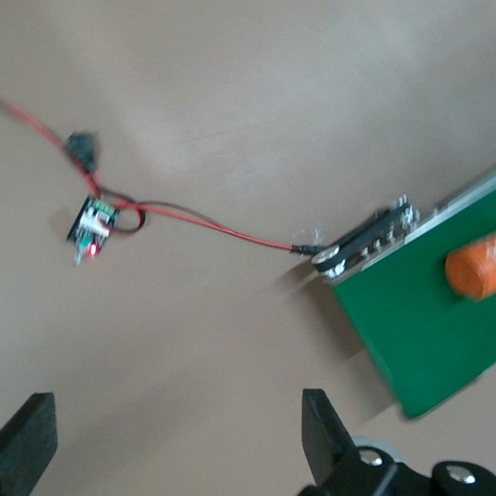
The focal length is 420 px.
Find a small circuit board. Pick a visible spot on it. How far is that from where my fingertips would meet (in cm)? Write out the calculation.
Where the fingertips would meet: pixel (182, 399), depth ≈ 16.4 cm
Small circuit board: pixel (95, 220), depth ≈ 41.0 cm
Forward = object depth − fingertip depth = 41.0 − 16.4 = 24.6 cm
Right of the fingertips ≈ -10.0 cm
Down from the fingertips ≈ -8.3 cm
Total distance = √(forward² + right² + down²) = √(24.6² + (-10.0)² + (-8.3)²) = 27.8 cm
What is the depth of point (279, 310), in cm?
44.2
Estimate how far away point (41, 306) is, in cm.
41.6
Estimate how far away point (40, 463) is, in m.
0.135
